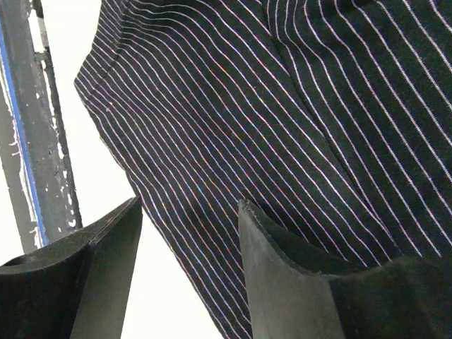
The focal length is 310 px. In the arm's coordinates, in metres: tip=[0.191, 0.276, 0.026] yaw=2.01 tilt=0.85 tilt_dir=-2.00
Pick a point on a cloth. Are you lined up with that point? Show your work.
Cloth: pixel (304, 106)
Going straight down, the gripper lands at: (207, 197)
Offset right in the picture ≈ 0.047 m
Offset up in the picture ≈ 0.049 m
Picture right, in the arm's axes = (cos(yaw), sin(yaw)) = (cos(2.01), sin(2.01)) = (-0.425, 0.905)
Picture up, in the arm's axes = (-sin(yaw), cos(yaw)) = (-0.905, -0.425)
Move = offset right × picture right + offset up × picture up = 0.047 × (-0.425, 0.905) + 0.049 × (-0.905, -0.425) = (-0.064, 0.022) m
Goal = tip + move = (0.191, 0.276) + (-0.064, 0.022) = (0.127, 0.298) m
Length of the move = √((-0.064)² + 0.022²) = 0.068 m
Lined up (within 0.02 m)? 0.068 ≥ 0.02, so no
